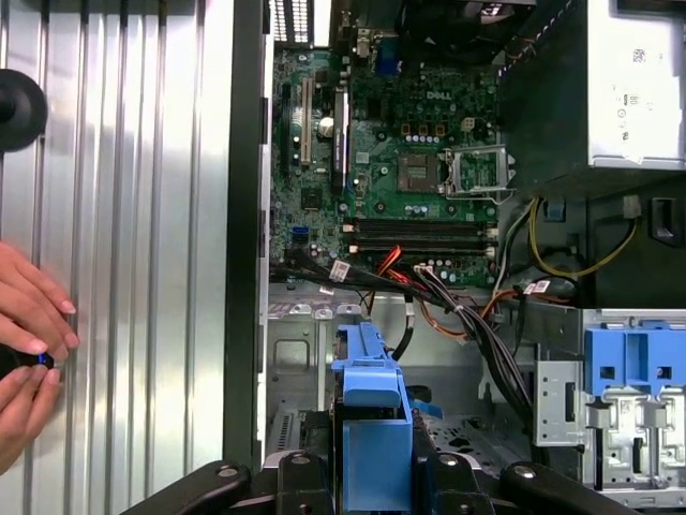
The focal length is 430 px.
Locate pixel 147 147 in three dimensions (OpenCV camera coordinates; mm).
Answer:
(-203, -120, 444)

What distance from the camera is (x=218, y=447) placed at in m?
0.44

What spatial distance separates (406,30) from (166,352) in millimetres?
385

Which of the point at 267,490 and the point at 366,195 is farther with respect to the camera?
the point at 366,195

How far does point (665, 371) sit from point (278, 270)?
1.051 feet

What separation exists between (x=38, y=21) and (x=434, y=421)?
59.1 centimetres

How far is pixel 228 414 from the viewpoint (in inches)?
10.76

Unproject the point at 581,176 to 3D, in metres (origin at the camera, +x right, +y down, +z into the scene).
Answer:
(0.199, -0.071, 0.349)

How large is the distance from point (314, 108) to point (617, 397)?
1.195 feet

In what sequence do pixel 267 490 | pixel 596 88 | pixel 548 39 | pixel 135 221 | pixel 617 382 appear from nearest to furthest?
1. pixel 267 490
2. pixel 617 382
3. pixel 596 88
4. pixel 548 39
5. pixel 135 221

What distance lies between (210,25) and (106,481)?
0.49 m

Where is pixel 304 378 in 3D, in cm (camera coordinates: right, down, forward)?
(-3.8, 12.2, 44.7)

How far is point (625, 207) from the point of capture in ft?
1.29

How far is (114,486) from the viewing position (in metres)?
0.43

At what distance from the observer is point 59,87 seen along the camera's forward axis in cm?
44.0

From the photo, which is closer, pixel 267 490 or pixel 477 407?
pixel 267 490

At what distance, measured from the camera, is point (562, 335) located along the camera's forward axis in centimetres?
33.1

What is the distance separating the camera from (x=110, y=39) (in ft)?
1.46

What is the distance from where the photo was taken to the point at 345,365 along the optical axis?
14.3 centimetres

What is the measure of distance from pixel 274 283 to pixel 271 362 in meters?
0.08

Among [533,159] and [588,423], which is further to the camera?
[533,159]

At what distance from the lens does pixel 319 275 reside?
378 mm

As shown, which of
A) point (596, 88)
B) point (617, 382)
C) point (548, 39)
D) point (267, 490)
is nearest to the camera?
point (267, 490)
